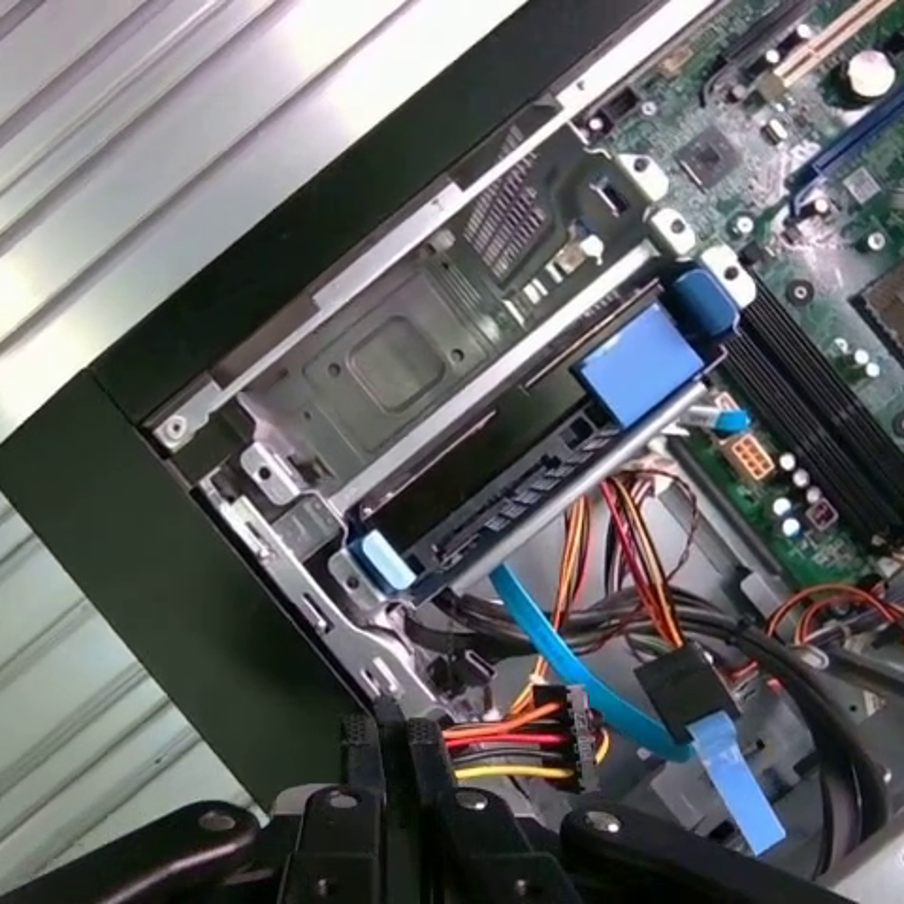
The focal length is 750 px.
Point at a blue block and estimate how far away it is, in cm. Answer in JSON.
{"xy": [635, 371], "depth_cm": 19.2}
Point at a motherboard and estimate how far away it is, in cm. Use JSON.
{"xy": [797, 117], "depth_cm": 32.8}
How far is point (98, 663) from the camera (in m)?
0.360
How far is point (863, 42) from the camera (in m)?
0.325
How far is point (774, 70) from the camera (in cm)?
31.5
